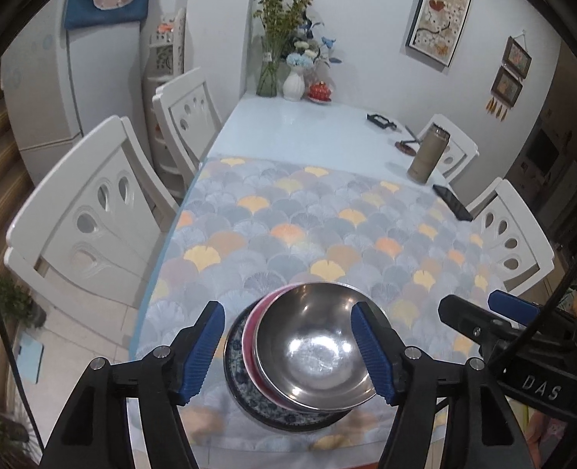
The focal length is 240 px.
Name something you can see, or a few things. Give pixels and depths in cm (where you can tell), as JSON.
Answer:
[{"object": "blue-patterned plate", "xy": [235, 364], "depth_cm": 22.9}, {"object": "pink bowl", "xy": [251, 333]}, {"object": "patterned cloth", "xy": [288, 226], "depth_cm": 40.7}, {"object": "steel bowl", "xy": [311, 341], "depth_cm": 19.4}]

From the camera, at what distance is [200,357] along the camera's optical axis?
0.264 ft

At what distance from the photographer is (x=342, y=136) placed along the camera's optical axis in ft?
2.418

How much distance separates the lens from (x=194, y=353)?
0.075 meters

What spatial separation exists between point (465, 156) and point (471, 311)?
0.901 meters

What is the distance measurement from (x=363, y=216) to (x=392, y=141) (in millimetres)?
543

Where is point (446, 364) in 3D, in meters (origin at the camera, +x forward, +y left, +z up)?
(0.064, -0.060, -0.048)

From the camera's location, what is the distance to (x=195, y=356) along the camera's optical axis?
0.076m

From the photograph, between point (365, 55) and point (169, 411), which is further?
point (365, 55)

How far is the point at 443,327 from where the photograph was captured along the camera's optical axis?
1.046 ft

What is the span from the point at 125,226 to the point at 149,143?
0.964 metres

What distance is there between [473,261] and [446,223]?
0.406 ft

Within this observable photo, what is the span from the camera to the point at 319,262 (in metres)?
0.368

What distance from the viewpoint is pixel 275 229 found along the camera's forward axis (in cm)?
39.8

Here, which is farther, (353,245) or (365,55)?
(365,55)

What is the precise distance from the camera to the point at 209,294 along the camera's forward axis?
0.301 meters

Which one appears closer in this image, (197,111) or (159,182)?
(159,182)

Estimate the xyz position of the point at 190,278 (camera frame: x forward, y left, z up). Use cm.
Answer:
(31.0, 13.8, -6.2)
